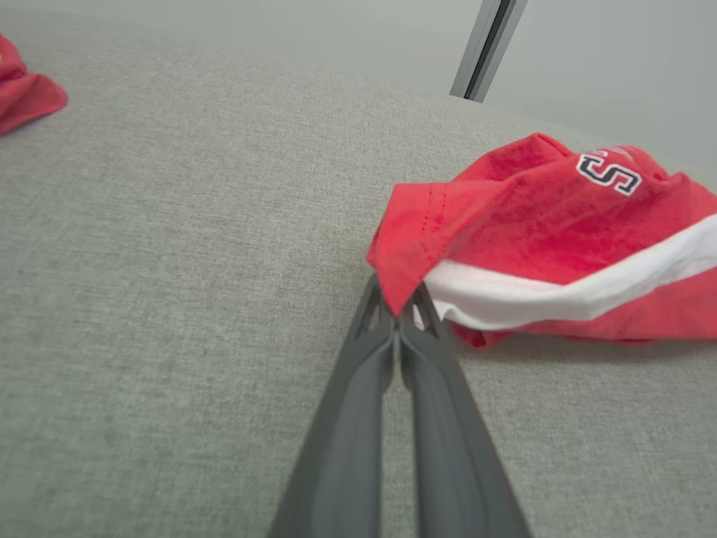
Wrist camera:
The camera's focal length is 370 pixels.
Question: i need the depth for the spot at (166, 428)
I need it in cm.
Answer: Around 11.6 centimetres.

Question: Not the pixel distance, the real one: how far is the spot at (555, 121) from the spot at (107, 281) in cm?
Answer: 77.6 centimetres

Question: Of the spot at (107, 281) and the spot at (566, 79), which one is farther from the camera?
Answer: That would be the spot at (566, 79).

Question: Quick sanity check: the spot at (540, 63) more than 36 centimetres out from the camera? Return a boolean.
Answer: true

Question: what depth is the spot at (528, 66) at
I need it in cm.
Answer: It's roughly 60.9 centimetres from the lens.

Question: From the camera, how far is the spot at (438, 39) in cm?
Answer: It's roughly 58.3 centimetres from the lens.

Question: Quick sanity check: the spot at (555, 121) more than 140 centimetres out from the camera? Return a boolean.
Answer: false

